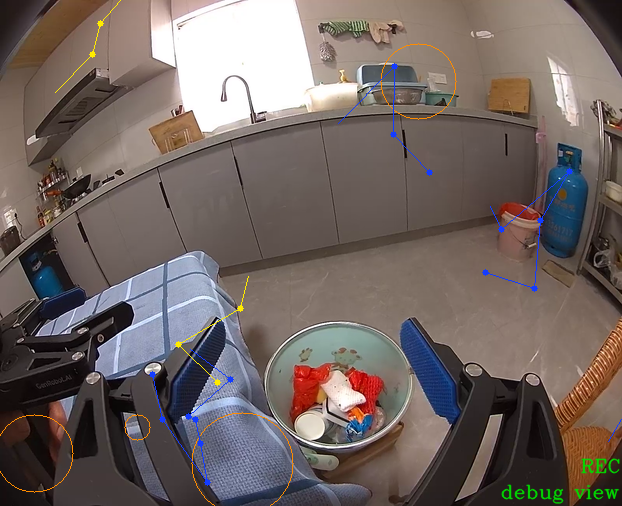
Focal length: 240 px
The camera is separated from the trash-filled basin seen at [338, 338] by 16.3 inches.
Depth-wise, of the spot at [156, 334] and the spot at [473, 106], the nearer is the spot at [156, 334].
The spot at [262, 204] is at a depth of 45.5 inches.
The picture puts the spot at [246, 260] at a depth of 51.3 inches.
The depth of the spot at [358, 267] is 48.3 inches.
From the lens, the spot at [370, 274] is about 45.7 inches away.
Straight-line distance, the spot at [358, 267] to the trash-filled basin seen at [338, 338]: 33.1 inches.
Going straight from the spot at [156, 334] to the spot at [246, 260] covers 40.1 inches.
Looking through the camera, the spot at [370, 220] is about 49.1 inches away.
